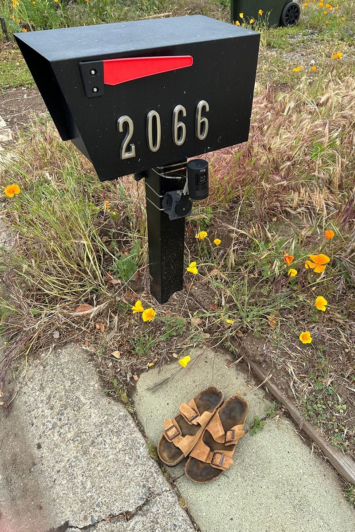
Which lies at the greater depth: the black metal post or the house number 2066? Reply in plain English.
the black metal post
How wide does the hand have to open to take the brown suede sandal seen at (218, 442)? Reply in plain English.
I'd say 92 millimeters.
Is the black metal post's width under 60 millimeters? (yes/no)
no
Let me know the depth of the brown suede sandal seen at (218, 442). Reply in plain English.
Somewhere near 1181 millimeters.
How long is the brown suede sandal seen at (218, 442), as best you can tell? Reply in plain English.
Estimated 250 millimeters.
